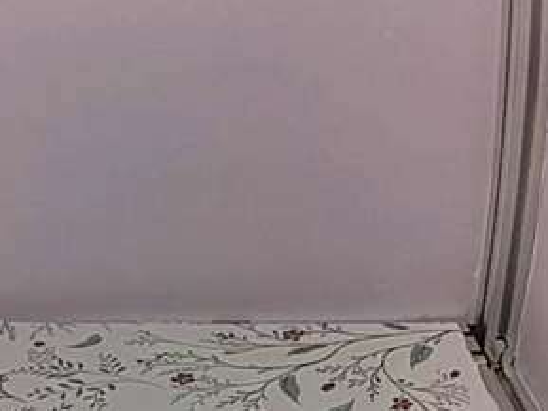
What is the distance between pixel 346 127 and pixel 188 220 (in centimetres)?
13.6

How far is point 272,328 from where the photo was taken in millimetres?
472

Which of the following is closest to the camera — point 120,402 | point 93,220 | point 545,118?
point 120,402

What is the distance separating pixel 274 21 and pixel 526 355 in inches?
12.07

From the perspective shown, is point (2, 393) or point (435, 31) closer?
point (2, 393)

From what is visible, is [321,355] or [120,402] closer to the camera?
[120,402]

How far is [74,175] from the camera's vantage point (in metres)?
0.474

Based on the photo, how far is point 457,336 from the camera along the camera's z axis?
457 mm

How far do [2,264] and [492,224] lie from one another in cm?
39.2

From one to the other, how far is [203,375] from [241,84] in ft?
0.670

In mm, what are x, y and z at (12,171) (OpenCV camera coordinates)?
(-201, -30, 472)

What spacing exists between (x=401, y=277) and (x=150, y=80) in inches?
9.57

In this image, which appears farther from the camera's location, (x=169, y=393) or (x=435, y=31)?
(x=435, y=31)

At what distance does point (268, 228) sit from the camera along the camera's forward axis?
0.489 metres

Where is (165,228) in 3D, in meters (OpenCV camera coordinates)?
(-0.082, 0.017, 0.488)

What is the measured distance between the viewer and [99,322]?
0.484 metres

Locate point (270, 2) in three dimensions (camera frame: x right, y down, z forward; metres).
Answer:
(-0.002, -0.142, 0.438)

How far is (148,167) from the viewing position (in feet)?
1.552

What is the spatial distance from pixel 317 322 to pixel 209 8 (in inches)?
9.55

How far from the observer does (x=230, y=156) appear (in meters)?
0.471

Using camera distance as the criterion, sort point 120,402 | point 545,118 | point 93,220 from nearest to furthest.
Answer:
point 120,402
point 545,118
point 93,220

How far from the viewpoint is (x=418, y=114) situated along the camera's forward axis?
1.524 ft

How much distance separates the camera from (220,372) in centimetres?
41.7
